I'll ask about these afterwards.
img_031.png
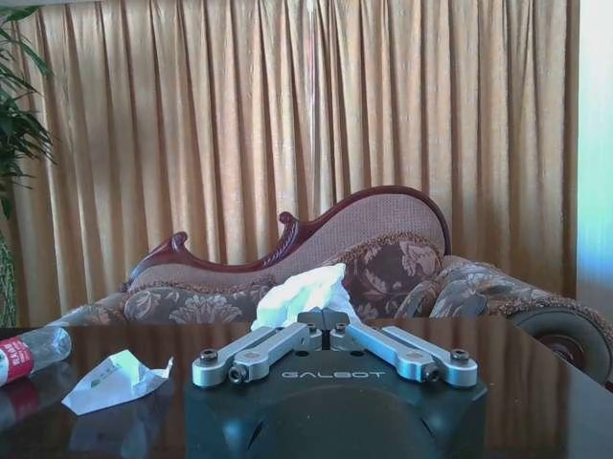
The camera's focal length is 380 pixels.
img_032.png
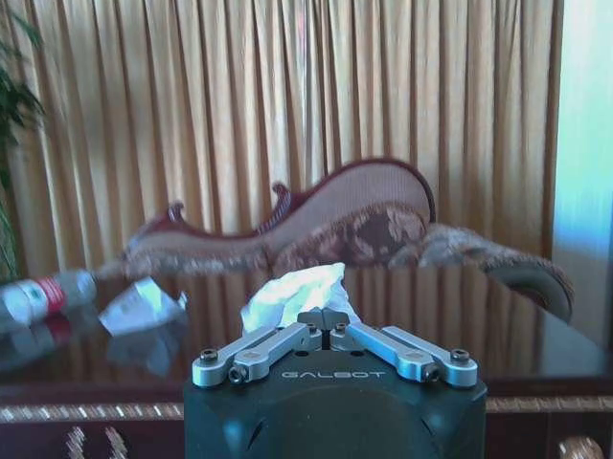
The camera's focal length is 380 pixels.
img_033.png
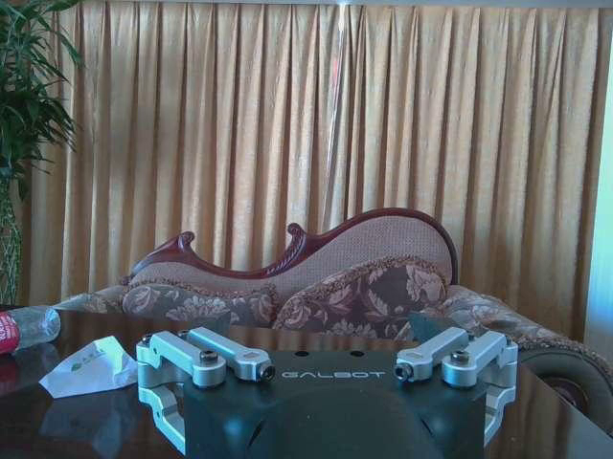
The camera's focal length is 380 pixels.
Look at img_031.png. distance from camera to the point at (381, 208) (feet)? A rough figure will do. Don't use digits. Six feet.
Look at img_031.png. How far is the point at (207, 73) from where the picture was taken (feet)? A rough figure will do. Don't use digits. Eight feet.
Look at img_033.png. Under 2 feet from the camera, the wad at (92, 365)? Yes.
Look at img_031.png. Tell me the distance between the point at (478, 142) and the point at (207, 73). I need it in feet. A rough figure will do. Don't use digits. Six feet.
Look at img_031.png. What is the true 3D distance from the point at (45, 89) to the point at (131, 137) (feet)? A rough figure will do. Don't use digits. Two feet.
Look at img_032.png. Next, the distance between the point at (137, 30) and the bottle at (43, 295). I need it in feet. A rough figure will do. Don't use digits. Eight feet.
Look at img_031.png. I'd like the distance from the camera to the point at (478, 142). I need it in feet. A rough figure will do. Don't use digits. Eight feet.
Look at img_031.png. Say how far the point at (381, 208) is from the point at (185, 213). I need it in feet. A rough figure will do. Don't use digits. Four feet.
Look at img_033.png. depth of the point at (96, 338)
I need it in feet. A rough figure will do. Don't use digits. Two feet.
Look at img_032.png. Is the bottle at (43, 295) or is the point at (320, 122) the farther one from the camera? The point at (320, 122).
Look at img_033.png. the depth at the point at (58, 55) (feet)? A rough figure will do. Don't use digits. Eight feet.
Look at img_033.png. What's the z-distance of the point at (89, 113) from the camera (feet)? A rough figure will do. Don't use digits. Eight feet.
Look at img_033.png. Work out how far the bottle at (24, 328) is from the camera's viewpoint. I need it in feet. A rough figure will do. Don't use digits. Two feet.
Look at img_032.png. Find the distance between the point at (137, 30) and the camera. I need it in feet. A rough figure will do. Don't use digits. Eight feet.
